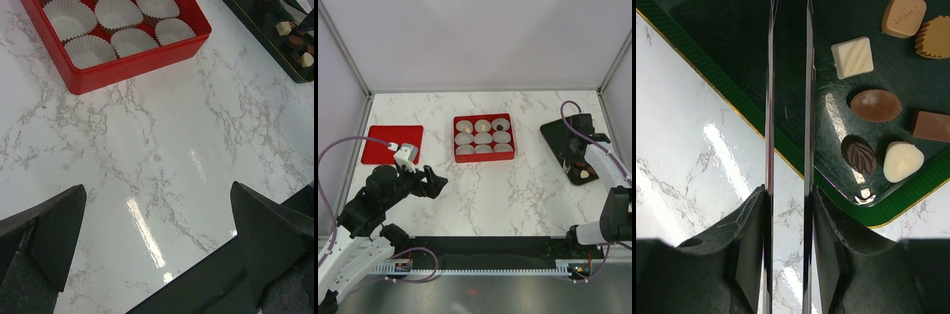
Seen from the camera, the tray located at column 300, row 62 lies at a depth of 561 mm.
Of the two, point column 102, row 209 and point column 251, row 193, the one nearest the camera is point column 251, row 193.
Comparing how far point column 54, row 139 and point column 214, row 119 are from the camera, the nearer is point column 54, row 139.
